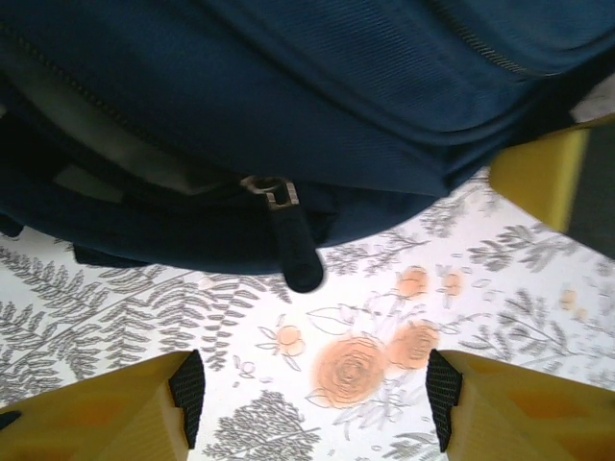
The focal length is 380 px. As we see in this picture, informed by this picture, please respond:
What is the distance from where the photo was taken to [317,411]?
7.75 inches

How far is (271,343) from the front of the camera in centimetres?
18.2

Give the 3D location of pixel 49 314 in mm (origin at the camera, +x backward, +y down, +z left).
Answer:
(-148, 33, 105)

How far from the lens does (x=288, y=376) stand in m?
0.188

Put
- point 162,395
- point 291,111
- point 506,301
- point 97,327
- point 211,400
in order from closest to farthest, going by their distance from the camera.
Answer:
1. point 162,395
2. point 291,111
3. point 97,327
4. point 211,400
5. point 506,301

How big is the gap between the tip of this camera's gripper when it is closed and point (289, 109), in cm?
6.6

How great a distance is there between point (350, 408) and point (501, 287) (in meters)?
0.115

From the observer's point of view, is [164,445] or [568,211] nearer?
[164,445]

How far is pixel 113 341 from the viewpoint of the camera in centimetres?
15.8

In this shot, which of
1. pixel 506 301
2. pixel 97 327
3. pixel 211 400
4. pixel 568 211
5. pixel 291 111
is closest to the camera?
pixel 291 111

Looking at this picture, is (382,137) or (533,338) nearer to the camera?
(382,137)

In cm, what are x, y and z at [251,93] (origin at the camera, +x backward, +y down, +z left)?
(-9.1, -3.4, 1.5)

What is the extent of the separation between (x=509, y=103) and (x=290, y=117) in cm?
8.5

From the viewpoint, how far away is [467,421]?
0.236ft

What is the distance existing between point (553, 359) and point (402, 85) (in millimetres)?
242

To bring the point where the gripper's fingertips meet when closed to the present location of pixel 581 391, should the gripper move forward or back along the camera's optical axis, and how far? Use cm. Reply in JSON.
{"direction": "back", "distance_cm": 2.6}

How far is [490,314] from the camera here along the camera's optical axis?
0.227 m

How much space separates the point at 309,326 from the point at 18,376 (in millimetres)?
123

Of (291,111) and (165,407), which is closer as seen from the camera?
(165,407)

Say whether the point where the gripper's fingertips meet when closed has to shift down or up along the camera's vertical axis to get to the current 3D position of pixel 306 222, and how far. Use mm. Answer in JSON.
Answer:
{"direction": "up", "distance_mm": 37}

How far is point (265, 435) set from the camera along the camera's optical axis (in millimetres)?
189

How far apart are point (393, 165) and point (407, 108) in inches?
0.68

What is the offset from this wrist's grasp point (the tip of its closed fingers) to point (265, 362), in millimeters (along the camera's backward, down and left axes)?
(-89, 30, 24)

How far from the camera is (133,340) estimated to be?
0.160m

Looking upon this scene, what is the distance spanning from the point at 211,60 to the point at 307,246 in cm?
5.3

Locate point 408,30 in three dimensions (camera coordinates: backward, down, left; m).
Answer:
(-0.095, -0.052, -0.025)

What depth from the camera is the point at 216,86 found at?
3.47 inches
